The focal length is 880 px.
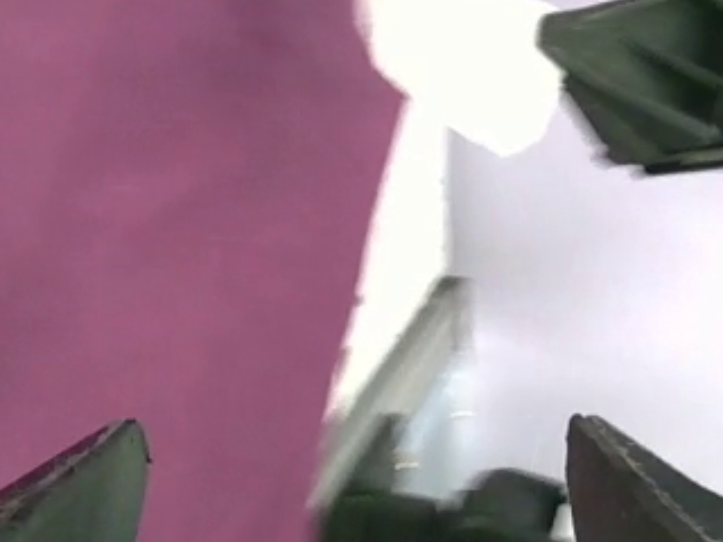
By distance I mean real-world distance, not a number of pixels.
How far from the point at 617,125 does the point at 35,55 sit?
0.208 metres

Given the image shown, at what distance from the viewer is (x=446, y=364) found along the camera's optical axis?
0.824m

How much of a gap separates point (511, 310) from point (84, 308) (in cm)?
54.7

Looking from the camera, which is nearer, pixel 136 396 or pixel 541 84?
pixel 541 84

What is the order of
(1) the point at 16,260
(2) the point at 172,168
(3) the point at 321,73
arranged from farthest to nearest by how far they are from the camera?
(3) the point at 321,73 > (2) the point at 172,168 > (1) the point at 16,260

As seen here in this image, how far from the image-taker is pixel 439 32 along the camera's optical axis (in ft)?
0.974

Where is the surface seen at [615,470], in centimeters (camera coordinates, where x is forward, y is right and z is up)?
(11.4, 3.4, -2.6)

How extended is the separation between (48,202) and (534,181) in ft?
1.708

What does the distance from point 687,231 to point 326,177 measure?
35.8cm

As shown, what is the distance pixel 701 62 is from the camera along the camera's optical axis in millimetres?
336

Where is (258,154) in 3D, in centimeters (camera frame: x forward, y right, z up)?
(44.1, -5.1, 5.8)

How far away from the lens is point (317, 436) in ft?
1.836

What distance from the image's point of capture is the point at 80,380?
334 mm

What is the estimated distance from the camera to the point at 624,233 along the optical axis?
2.454 feet

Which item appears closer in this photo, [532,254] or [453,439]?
[532,254]

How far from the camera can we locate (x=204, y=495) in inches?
16.95

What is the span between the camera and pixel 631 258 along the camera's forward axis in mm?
755

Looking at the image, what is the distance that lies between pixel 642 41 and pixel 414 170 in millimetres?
372

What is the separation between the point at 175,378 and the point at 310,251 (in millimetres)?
144

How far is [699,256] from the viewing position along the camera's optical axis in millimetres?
731

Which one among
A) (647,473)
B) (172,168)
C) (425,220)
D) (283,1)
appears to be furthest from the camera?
(425,220)

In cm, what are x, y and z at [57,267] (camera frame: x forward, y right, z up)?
(31.6, -10.7, 0.1)

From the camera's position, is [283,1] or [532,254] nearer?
[283,1]
